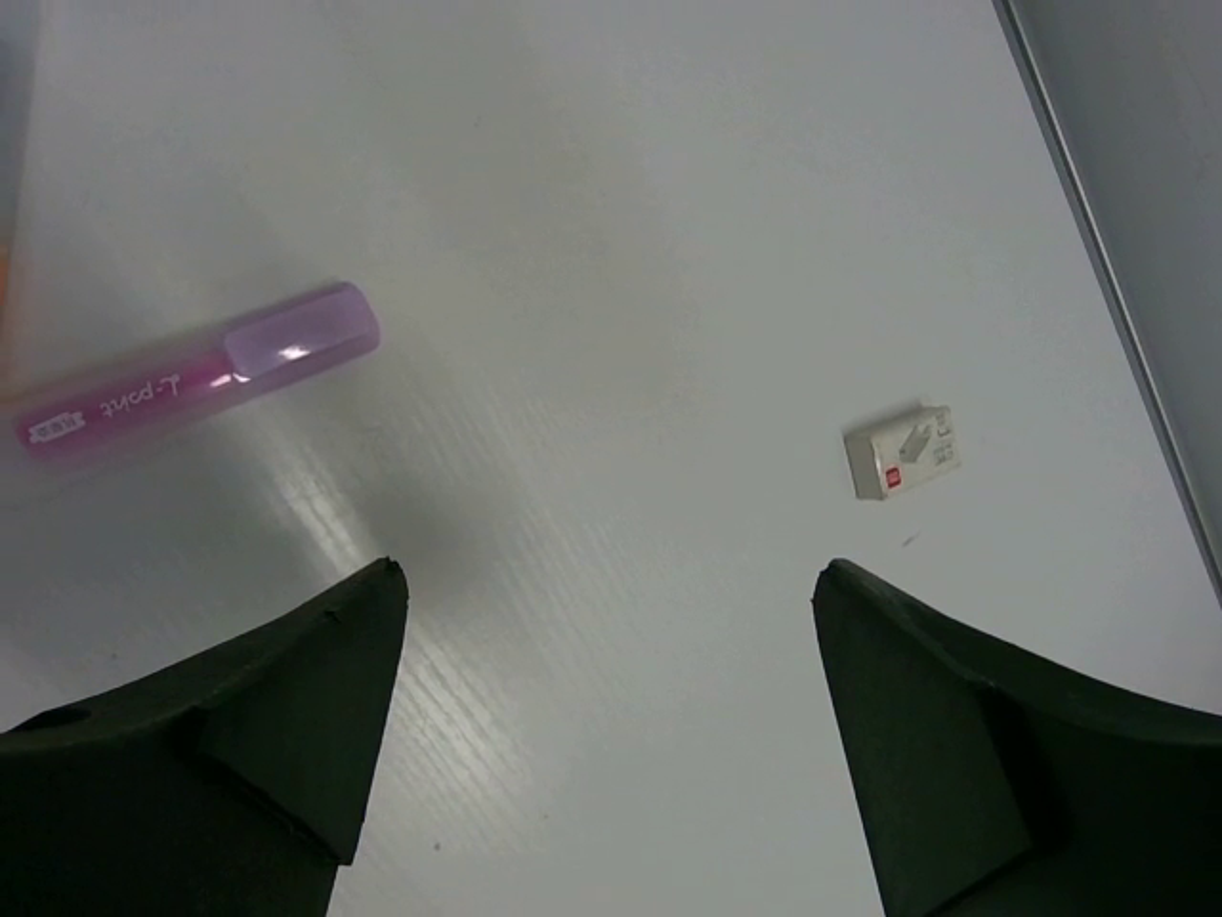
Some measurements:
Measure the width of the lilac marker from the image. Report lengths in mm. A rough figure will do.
18mm
